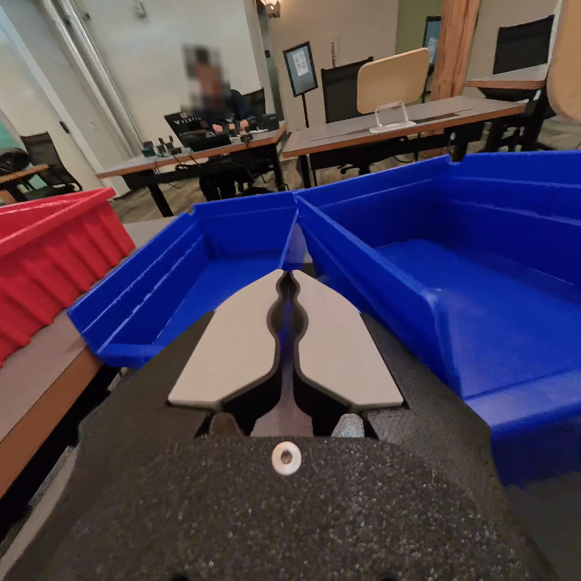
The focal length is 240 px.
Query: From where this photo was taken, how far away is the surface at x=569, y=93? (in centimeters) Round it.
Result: I'd say 25 cm.
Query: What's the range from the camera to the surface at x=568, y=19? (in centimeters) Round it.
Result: The depth is 23 cm.
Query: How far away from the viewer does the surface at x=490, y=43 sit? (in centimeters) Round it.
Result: Approximately 386 cm.
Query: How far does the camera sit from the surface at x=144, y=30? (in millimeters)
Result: Its depth is about 3318 mm.
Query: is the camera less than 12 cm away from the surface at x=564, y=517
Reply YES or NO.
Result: NO
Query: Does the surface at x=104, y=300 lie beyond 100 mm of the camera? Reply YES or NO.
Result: YES
